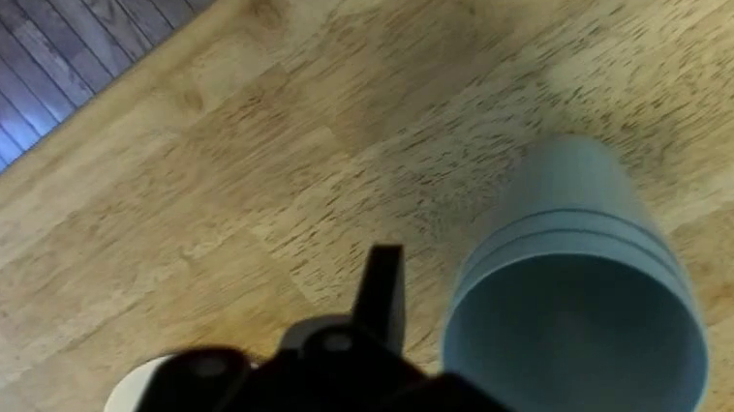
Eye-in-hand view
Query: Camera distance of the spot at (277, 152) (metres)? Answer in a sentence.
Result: Measured from the camera, the spot at (277, 152) is 0.407 m away.
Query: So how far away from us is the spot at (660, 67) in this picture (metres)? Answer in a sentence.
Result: Measured from the camera, the spot at (660, 67) is 0.331 m away.
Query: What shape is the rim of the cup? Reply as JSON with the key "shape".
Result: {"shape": "round"}
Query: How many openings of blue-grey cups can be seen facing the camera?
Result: Just one cup opening faces the camera.
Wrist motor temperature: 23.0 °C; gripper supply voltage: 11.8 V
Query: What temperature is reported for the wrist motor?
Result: The wrist motor temperature is reported as 23.0 °C.
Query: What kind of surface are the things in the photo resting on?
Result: They are resting on a light brown wooden surface.
